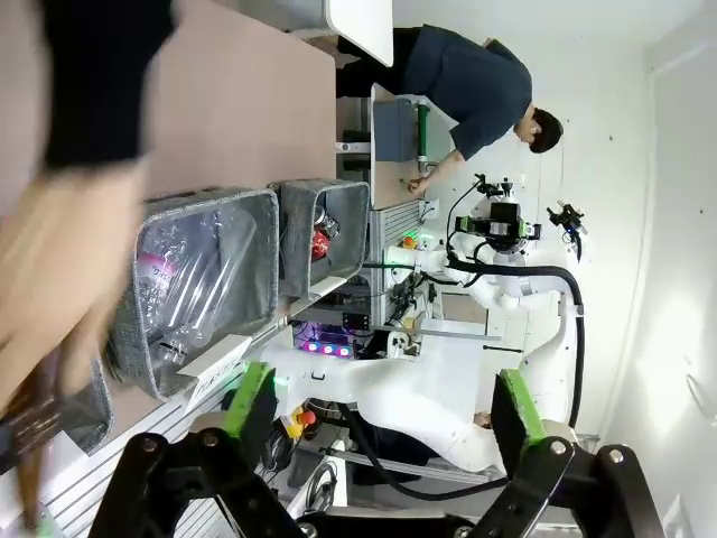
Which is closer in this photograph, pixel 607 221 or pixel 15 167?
pixel 15 167

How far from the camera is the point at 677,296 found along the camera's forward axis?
2167 millimetres

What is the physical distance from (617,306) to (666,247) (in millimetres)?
822

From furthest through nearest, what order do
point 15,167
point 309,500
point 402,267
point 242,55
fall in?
point 402,267
point 309,500
point 242,55
point 15,167

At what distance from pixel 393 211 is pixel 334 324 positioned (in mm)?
778

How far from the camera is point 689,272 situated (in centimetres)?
200.1

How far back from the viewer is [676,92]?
2010 millimetres

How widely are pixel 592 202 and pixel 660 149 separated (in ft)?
2.49

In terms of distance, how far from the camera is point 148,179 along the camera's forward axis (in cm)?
47.9

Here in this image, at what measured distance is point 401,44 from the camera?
170.9 cm

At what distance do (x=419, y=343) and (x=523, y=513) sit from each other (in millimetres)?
2122

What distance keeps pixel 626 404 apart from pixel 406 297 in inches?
91.25

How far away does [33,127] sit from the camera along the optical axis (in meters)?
0.31

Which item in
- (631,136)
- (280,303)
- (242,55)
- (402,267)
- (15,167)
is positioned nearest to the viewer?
(15,167)

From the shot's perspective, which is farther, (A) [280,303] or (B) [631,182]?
(B) [631,182]

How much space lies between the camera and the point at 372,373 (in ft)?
3.13

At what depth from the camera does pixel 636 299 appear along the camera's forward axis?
2.89m

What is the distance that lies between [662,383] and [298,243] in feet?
9.23

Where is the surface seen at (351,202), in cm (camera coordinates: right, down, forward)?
(-1.8, -17.7, 98.2)

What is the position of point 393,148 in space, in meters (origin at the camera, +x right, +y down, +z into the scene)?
(0.163, -0.584, 1.813)

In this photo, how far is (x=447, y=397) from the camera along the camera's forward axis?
2.01 metres

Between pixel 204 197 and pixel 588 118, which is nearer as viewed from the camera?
pixel 204 197

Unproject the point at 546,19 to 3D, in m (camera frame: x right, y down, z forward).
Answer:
(1.391, -1.894, 2.369)
